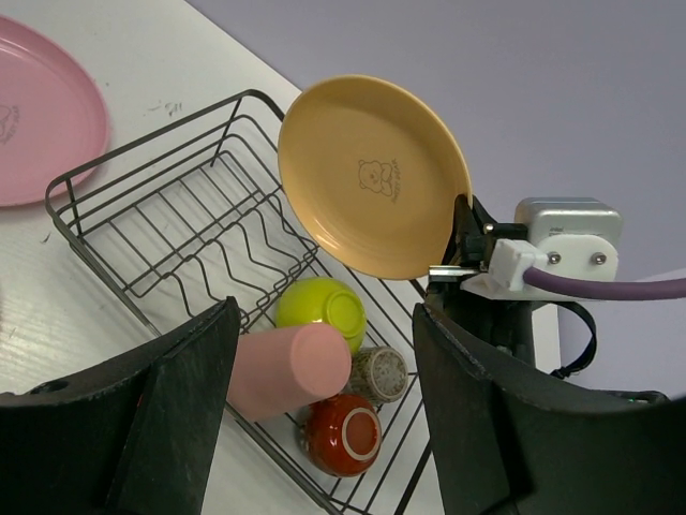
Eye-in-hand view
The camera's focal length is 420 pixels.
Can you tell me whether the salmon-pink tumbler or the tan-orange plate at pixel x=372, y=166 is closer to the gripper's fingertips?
The salmon-pink tumbler
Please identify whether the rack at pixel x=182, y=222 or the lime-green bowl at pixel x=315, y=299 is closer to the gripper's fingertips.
The lime-green bowl
